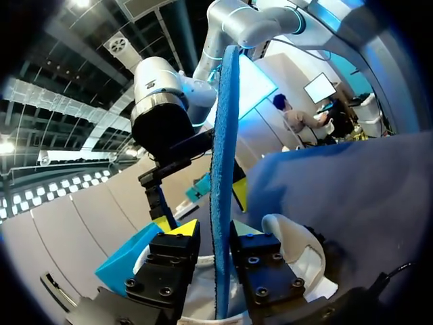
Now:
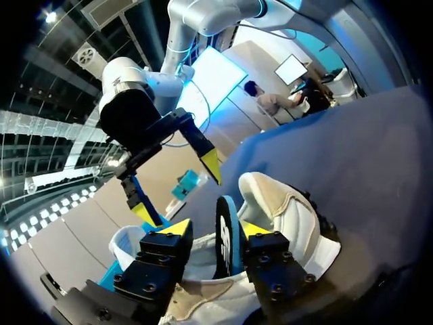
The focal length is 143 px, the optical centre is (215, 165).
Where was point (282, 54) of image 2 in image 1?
[313, 71]
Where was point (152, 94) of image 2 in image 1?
[186, 103]
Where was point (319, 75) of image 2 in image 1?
[347, 97]
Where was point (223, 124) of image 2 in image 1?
[247, 134]
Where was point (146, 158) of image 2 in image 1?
[174, 170]
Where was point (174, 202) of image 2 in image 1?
[185, 202]
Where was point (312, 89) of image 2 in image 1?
[338, 110]
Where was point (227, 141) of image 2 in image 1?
[248, 151]
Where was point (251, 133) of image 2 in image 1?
[273, 148]
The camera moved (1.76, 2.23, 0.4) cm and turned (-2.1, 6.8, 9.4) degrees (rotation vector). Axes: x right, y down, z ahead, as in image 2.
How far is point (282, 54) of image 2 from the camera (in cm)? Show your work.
Same point in image 1: (313, 71)
Lens distortion: too large to triangulate
Depth by eye ~ 188.3 cm
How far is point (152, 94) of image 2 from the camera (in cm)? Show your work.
Same point in image 1: (186, 103)
Lens distortion: too large to triangulate
Depth by eye ~ 21.7 cm
